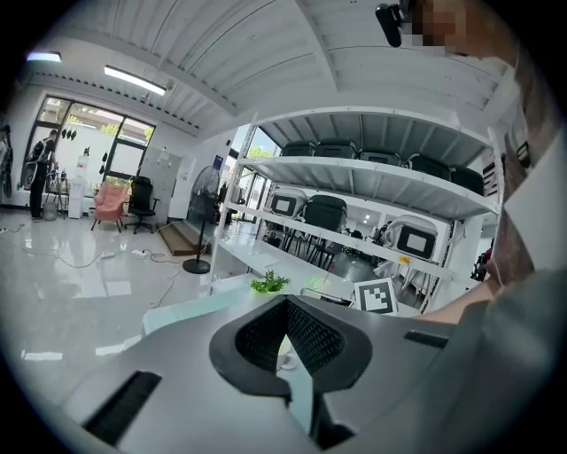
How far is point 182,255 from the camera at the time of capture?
1.901 m

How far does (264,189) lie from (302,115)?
4857mm

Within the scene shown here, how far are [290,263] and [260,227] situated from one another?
732mm

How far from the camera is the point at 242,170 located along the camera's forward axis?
4995 millimetres

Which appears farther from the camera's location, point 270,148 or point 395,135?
point 270,148

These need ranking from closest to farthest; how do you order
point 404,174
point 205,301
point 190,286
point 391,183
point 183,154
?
1. point 205,301
2. point 404,174
3. point 391,183
4. point 190,286
5. point 183,154

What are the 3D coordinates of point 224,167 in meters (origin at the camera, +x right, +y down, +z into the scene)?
(-2.096, -2.124, 4.244)

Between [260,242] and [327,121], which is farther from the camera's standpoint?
[260,242]

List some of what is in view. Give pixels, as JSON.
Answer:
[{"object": "cup", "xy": [286, 360]}]

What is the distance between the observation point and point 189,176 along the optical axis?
313.5 cm

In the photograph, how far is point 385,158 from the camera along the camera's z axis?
2.210 feet

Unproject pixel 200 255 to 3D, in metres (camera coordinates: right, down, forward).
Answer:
(-1.496, 0.508, 2.146)

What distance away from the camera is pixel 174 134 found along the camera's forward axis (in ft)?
8.368

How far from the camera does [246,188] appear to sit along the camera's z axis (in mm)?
5253

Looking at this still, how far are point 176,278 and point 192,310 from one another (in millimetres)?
1477

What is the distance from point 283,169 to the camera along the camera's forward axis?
1.147m

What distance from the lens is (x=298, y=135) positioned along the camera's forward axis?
1190mm

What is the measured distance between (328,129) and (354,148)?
0.389 meters
